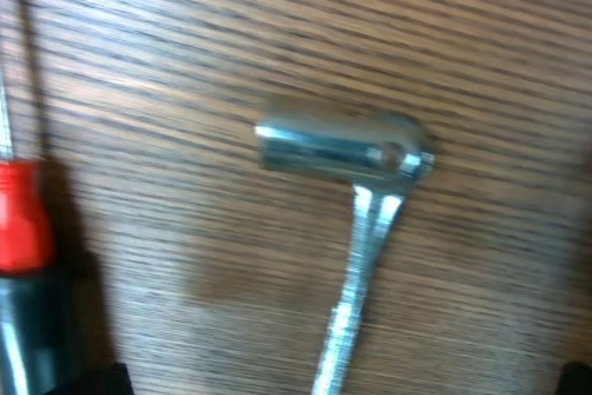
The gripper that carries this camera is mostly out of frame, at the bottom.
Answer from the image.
Q1. From fingertips to the screwdriver @ (25, 286), what's the distance? Round it.
A1. approximately 7 centimeters

